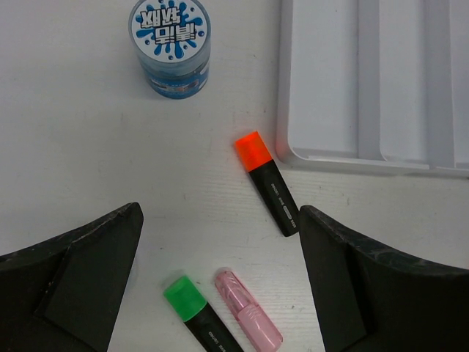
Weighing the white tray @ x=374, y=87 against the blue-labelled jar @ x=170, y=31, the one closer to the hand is the blue-labelled jar.
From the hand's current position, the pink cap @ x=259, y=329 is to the right.
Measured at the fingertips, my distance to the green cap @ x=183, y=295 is 14 cm.
